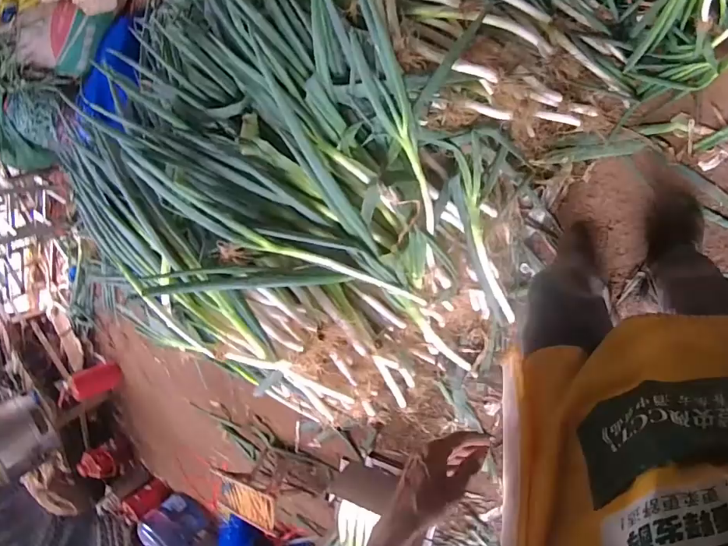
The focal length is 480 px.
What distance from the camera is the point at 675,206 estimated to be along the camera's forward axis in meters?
0.977

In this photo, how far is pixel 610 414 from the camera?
1.563 feet

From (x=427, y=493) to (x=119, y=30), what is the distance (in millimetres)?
1890

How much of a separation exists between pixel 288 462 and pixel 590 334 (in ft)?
5.033

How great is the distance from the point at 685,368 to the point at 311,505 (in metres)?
1.823

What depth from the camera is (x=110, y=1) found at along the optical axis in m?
1.434

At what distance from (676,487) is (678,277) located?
563mm

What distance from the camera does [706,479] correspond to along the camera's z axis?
31.4 centimetres

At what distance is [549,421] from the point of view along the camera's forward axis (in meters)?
0.508

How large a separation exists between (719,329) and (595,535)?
0.336m

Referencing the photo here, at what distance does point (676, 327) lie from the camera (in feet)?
1.737

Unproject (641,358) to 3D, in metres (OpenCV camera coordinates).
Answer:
(0.334, 0.114, 0.515)

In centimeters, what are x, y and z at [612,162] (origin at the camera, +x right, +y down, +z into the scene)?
(59.4, -26.5, 102.3)

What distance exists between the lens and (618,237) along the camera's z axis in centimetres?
106.5

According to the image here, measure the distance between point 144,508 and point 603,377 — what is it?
256.6cm

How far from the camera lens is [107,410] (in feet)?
7.892

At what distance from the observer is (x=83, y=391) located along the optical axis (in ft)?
7.514

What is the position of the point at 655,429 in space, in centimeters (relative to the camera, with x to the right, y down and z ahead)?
(27.9, 16.6, 39.7)
